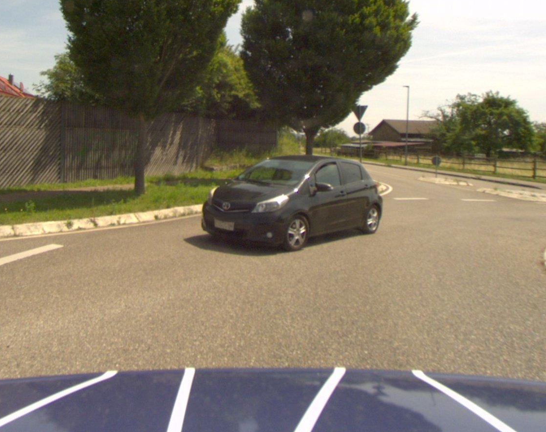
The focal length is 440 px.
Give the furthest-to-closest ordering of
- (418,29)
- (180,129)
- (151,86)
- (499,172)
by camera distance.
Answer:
(499,172)
(180,129)
(418,29)
(151,86)

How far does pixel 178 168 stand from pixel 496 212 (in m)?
12.8

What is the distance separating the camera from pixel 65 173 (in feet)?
47.4

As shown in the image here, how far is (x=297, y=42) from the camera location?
16485mm

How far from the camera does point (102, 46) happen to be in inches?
385

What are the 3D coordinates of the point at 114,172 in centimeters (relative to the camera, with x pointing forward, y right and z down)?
(1674, -634, -166)

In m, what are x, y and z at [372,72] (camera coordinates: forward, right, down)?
(17.52, 3.73, -5.55)

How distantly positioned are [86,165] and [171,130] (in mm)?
5530

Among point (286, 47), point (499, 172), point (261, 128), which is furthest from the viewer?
point (499, 172)

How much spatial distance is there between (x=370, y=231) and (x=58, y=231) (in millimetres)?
5747

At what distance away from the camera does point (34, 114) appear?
1293cm

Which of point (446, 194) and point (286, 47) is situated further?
point (446, 194)

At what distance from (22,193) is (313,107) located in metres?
11.2

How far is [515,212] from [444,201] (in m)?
2.57

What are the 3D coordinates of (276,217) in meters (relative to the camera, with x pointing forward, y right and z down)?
(7.39, 0.00, 0.01)

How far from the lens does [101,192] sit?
13.5m

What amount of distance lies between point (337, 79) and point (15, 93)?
34.3m

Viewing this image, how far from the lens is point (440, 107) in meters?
64.6

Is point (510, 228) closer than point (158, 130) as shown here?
Yes

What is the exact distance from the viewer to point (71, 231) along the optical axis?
767 cm

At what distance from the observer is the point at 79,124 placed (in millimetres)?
14722

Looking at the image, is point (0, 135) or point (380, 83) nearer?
point (0, 135)

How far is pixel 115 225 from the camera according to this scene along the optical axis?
849cm
